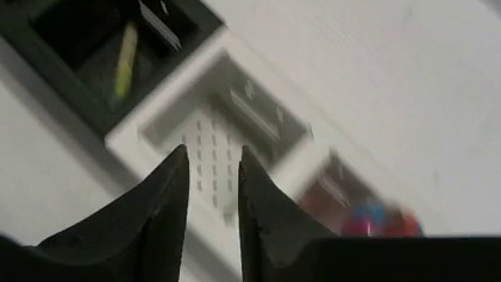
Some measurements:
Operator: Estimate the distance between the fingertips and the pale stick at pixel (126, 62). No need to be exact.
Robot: roughly 10 inches
